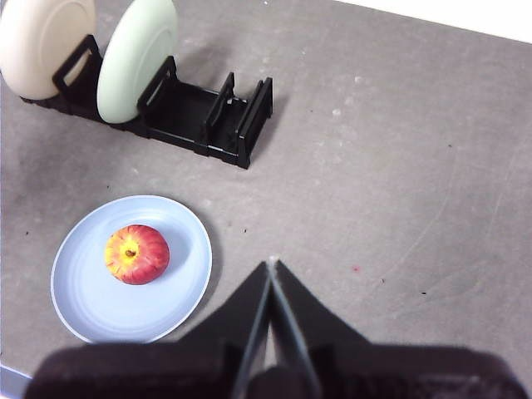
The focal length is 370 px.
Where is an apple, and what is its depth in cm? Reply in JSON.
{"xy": [137, 253], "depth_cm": 44.1}
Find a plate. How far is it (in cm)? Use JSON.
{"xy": [102, 309], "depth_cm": 47.0}
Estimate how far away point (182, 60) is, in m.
0.679
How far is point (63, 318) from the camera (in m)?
0.447
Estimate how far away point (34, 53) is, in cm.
50.7
